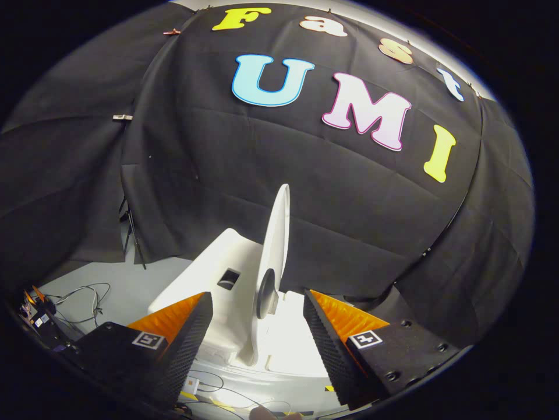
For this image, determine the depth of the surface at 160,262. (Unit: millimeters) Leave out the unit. 1204
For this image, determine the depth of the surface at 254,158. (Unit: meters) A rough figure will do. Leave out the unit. 0.80
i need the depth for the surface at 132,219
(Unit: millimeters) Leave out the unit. 965
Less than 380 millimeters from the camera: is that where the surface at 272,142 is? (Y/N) N
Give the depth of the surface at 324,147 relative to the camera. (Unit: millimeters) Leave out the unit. 736
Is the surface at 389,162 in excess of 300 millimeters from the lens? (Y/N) Y
